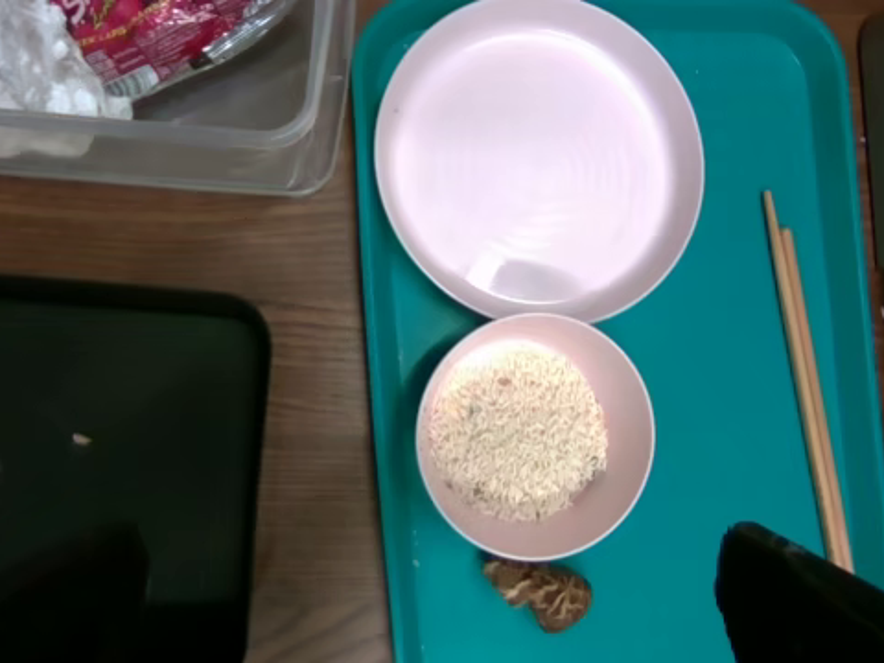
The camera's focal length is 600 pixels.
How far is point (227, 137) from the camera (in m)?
0.22
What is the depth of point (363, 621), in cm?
32.2
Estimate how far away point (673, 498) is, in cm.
35.1
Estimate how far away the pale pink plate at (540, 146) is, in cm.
34.2
